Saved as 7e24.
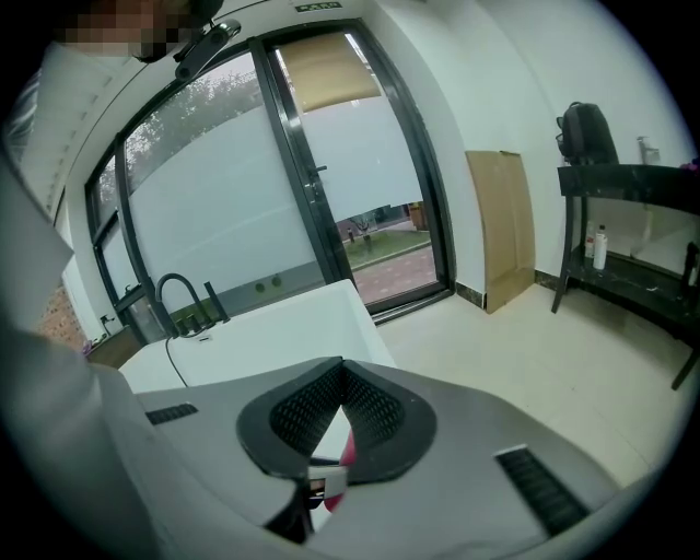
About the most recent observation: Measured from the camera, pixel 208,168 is 79cm away.
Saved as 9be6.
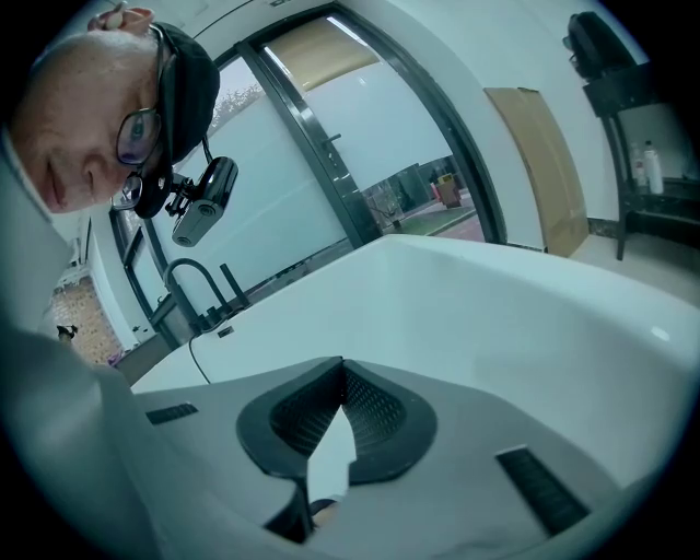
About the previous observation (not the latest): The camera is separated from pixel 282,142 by 81cm.
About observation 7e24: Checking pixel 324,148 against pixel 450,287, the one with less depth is pixel 324,148.
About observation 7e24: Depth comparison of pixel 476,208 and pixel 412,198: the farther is pixel 412,198.
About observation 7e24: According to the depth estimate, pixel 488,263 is 80cm from the camera.
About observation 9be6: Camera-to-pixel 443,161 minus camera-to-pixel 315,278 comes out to 29cm.
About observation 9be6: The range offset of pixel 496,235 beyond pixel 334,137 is 11cm.
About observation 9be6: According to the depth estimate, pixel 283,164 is 82cm from the camera.
